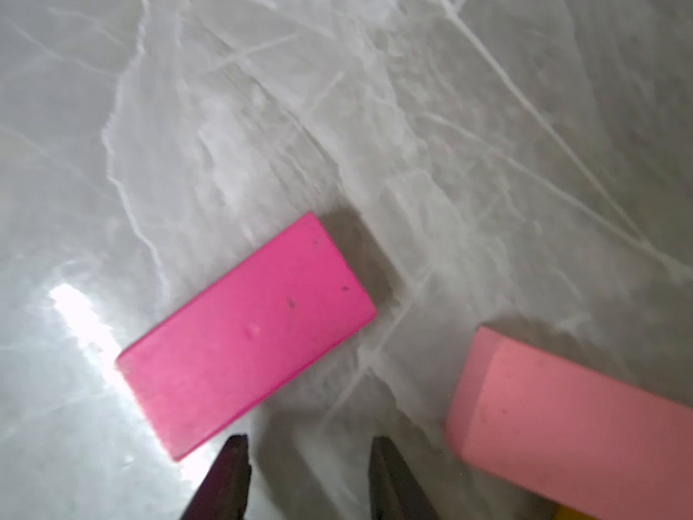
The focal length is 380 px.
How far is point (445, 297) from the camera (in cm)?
10.3
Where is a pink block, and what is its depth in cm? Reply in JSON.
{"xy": [618, 452], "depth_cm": 8.5}
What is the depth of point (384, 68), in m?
0.11
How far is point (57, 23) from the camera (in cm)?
11.5
